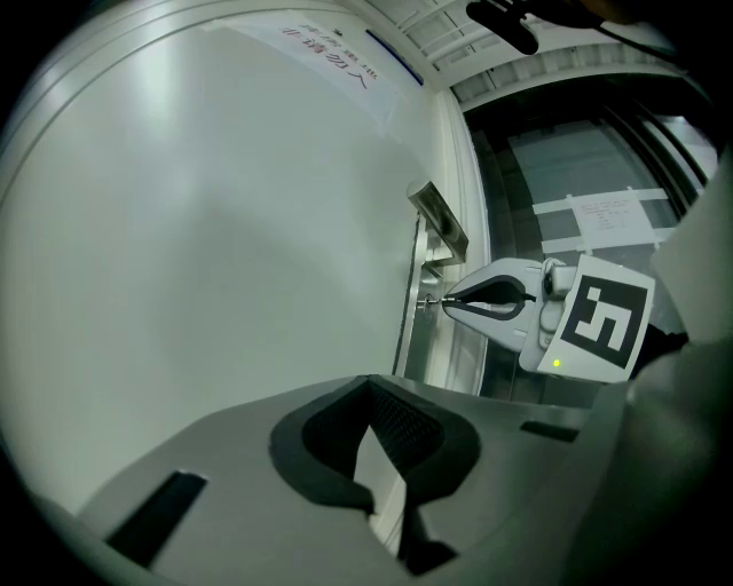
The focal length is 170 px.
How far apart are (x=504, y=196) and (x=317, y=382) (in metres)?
0.803

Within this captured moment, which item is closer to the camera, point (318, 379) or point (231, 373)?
point (231, 373)

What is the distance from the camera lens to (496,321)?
0.150m

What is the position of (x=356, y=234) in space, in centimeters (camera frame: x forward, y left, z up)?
(16.6, 0.9, 5.7)

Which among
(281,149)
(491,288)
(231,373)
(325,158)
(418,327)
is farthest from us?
(418,327)

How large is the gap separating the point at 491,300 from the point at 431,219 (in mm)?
118

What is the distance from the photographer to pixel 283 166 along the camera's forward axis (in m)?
0.117

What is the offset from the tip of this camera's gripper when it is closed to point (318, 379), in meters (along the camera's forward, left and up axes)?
(0.023, 0.047, -0.021)

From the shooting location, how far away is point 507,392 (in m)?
0.352

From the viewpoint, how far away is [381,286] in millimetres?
186

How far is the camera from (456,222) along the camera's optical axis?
0.163m

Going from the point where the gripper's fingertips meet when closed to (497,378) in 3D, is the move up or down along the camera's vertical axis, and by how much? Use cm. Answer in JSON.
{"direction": "down", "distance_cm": 18.5}

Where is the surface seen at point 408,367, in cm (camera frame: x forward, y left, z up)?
(19.9, -5.2, -9.5)

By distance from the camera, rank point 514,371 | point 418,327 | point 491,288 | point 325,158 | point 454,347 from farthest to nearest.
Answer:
point 514,371 > point 454,347 > point 418,327 > point 491,288 > point 325,158

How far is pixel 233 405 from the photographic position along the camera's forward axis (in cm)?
8.7

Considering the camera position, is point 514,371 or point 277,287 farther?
point 514,371

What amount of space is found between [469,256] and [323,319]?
0.924 ft

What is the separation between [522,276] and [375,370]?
186mm

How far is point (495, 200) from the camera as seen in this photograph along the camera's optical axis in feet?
1.701

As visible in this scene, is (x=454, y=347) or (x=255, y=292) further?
(x=454, y=347)

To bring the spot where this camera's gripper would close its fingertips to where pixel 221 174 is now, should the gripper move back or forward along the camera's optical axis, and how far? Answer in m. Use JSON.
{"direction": "back", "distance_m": 0.024}

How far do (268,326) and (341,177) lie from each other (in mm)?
154

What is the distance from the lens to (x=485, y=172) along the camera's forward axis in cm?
57.5

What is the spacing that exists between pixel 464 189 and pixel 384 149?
231mm

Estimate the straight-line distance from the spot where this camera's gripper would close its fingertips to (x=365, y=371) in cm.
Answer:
6.3

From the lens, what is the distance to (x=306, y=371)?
12.6cm

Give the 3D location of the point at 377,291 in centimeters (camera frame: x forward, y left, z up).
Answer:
(18.1, -1.2, 0.0)
